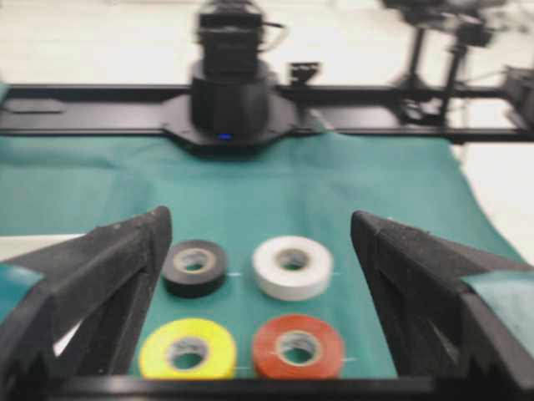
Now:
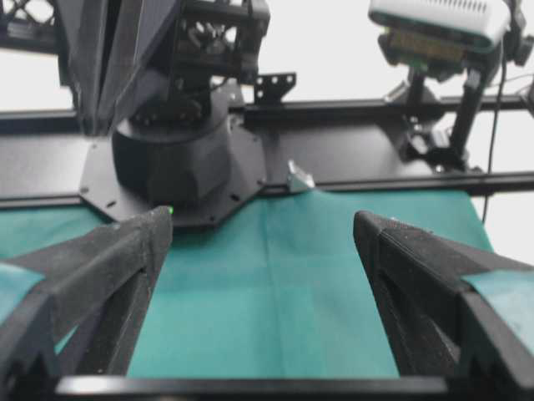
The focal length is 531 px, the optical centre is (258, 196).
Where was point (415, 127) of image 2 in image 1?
[410, 105]
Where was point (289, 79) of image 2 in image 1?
[314, 66]
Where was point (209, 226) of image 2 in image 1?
[254, 148]
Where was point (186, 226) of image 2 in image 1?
[238, 145]
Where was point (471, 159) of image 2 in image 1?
[454, 123]
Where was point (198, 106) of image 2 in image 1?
[250, 64]
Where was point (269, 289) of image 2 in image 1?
[297, 183]
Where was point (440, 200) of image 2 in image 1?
[426, 143]
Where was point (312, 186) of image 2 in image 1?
[331, 129]
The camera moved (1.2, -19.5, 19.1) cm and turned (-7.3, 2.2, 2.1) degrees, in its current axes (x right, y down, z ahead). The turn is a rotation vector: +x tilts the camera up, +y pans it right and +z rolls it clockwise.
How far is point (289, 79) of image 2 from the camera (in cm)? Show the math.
Same point in image 1: (314, 66)
Lens distortion: small
With the camera's turn undone = (314, 66) rotated by (7.3, -2.2, -2.1) degrees = (289, -10)
Parallax in y = -10 - 79 = -89 px
Pixels from centre = -10 - 196 = -206 px
Depth = (focal length * move down - pixels from centre * move ahead) / parallax = (531 * (-19.5) - (-206) * 19.1) / (-89) = (-10354.5 - (-3934.6)) / (-89) = -6419.9 / (-89) = 72.1 cm
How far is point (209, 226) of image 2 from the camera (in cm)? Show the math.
Same point in image 1: (254, 148)
Lens distortion: small
With the camera's turn undone = (254, 148) rotated by (7.3, -2.2, -2.1) degrees = (230, 79)
Parallax in y = 79 - 226 = -147 px
Pixels from centre = 79 - 196 = -117 px
Depth = (focal length * move down - pixels from centre * move ahead) / parallax = (531 * (-19.5) - (-117) * 19.1) / (-147) = (-10354.5 - (-2234.7)) / (-147) = -8119.8 / (-147) = 55.2 cm
